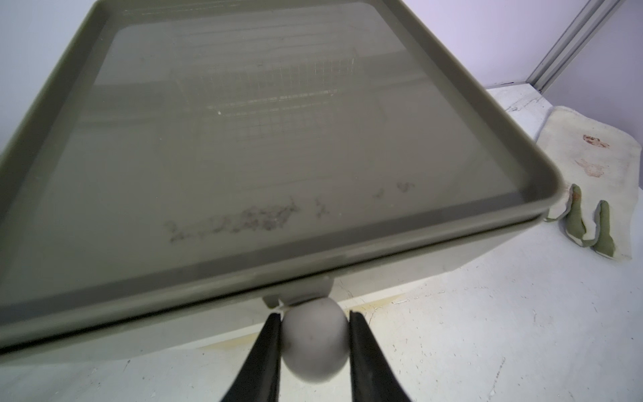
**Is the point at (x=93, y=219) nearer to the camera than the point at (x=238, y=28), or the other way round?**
point at (x=93, y=219)

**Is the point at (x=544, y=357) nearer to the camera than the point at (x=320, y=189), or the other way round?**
point at (x=320, y=189)

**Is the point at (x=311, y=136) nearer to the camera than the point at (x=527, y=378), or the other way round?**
point at (x=311, y=136)

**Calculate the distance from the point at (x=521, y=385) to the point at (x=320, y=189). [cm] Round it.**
30

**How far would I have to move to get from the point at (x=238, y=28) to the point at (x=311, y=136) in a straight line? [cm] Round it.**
10

